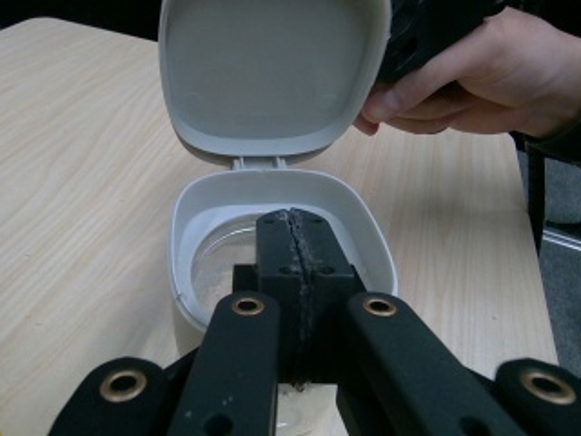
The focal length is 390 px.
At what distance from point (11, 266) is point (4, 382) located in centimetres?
7.5

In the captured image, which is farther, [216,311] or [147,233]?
[147,233]

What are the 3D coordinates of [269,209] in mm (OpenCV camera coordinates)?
(-9, -3, 158)

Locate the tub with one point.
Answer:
(233, 264)

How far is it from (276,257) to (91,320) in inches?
6.57

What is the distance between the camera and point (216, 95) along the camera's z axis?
0.485 feet

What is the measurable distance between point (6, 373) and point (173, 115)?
0.156 metres

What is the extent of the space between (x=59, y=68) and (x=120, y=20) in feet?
3.440

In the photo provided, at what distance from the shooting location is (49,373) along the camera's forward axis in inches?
7.30

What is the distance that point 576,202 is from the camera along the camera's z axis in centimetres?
142.1

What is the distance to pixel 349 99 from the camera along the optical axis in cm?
15.8

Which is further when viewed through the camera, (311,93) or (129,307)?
(129,307)

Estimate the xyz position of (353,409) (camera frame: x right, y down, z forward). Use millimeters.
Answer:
(11, 34, 70)

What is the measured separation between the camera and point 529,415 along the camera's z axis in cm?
5.4

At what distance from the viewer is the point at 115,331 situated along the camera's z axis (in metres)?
0.207

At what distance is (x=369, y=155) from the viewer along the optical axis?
0.361m

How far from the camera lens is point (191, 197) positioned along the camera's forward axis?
0.446ft

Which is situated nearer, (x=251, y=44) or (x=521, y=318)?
(x=251, y=44)
